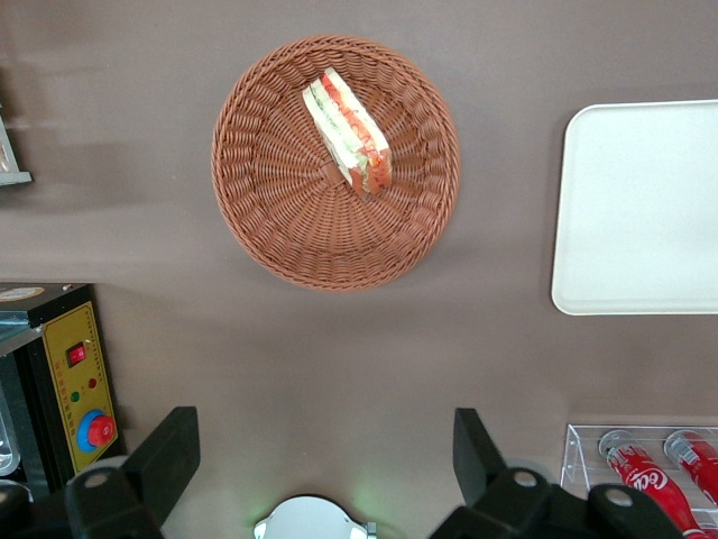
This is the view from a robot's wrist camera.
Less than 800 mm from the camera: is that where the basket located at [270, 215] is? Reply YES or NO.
YES.

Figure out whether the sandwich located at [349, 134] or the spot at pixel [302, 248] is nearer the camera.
sandwich located at [349, 134]

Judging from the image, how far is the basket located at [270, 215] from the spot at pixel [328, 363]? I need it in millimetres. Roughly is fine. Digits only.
229

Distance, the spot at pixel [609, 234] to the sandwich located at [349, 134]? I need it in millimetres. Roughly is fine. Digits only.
363

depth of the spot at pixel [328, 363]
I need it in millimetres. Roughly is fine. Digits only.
637

